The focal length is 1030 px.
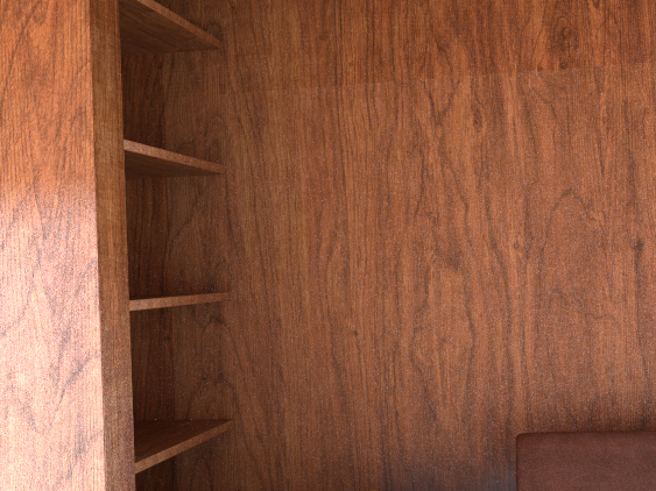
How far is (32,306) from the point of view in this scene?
2.34 metres

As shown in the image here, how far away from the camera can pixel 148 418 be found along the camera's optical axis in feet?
10.4

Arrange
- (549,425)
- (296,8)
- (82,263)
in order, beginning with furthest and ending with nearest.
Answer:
1. (296,8)
2. (549,425)
3. (82,263)

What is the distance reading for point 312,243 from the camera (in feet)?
10.0

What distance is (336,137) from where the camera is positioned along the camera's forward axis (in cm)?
304

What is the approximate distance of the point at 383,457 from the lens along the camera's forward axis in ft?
9.83

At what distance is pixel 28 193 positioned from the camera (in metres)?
2.35

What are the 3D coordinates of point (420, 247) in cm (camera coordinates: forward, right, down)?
(298, 27, 1)

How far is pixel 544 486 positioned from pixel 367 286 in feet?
2.52

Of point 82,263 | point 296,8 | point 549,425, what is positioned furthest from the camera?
point 296,8

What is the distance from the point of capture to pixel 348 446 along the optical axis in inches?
119

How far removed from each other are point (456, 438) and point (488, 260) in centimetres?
52

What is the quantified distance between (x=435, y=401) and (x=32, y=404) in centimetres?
115

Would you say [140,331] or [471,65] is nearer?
[471,65]

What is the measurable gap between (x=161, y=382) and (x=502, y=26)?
147 centimetres

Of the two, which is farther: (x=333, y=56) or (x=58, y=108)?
(x=333, y=56)

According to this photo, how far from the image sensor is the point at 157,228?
318cm

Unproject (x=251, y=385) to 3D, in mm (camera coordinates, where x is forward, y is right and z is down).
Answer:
(3097, -227, 417)

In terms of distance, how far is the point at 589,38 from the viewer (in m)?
2.87

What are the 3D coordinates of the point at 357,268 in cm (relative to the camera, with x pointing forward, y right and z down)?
(302, 9, 7)

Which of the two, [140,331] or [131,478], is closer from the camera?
[131,478]

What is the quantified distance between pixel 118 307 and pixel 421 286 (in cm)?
95

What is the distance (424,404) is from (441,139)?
77 centimetres
